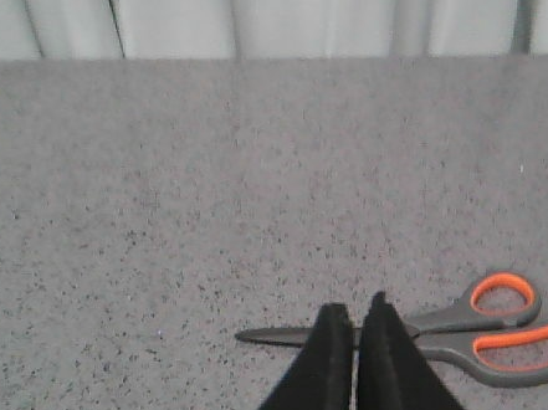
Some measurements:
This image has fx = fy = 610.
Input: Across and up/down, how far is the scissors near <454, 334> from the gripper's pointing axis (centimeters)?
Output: In the tool frame, pointing the fingers straight at the scissors near <454, 334> calls for a shift of 5.8 cm to the right and 14.3 cm down.
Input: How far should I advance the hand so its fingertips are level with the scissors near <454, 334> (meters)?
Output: Close to 0.206 m.
